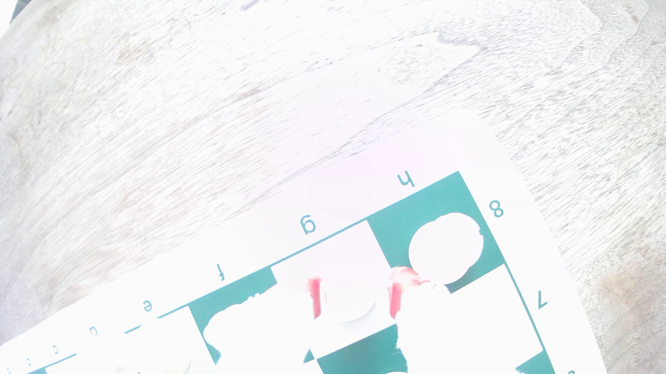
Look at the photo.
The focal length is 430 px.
Give me the range from the camera to the surface at [566, 137].

15.2 centimetres

So how far away from us is the surface at [159, 263] in this picture?

15.5 centimetres

From where this photo was taken, how far away is the surface at [364, 297]?

14.5 centimetres

In this picture, how far from the camera is the surface at [32, 215]?

16.9 centimetres

Estimate, in the real 3D scene, the distance from the surface at [41, 262] to the surface at [32, 215].

2.8 centimetres

